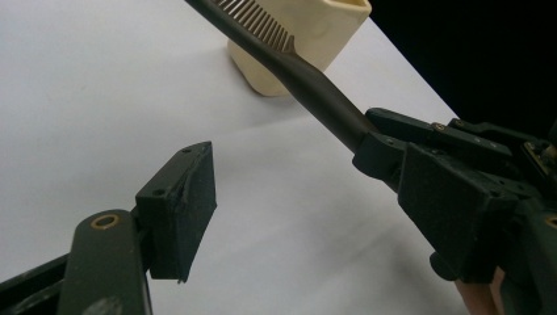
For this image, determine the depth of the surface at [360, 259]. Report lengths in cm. 24.0
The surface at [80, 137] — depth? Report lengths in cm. 18.5
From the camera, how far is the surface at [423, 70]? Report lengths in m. 1.144
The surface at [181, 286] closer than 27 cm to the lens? Yes
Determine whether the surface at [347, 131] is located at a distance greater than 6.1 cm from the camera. Yes
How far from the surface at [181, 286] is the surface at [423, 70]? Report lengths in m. 1.246
